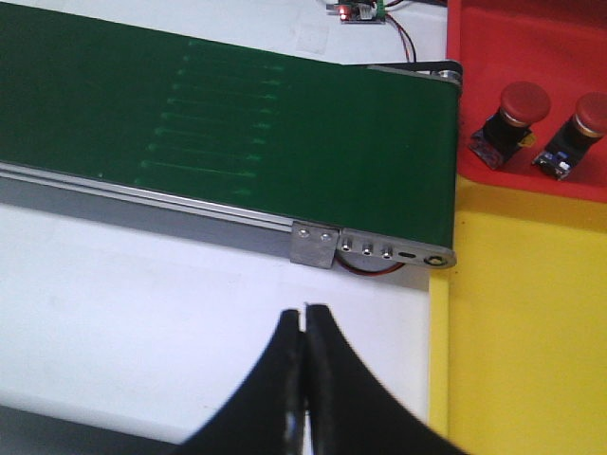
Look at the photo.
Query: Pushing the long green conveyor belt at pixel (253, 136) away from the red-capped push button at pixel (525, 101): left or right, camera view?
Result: left
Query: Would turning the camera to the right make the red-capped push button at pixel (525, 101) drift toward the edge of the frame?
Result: no
